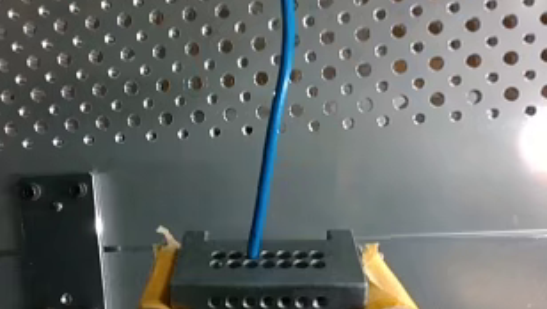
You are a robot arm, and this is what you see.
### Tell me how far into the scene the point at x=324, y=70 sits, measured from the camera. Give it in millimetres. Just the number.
318

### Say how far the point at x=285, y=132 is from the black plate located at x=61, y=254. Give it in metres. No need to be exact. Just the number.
0.16

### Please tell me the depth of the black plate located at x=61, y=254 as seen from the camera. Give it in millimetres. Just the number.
333

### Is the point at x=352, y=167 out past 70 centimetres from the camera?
nope

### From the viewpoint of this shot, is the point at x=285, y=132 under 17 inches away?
yep

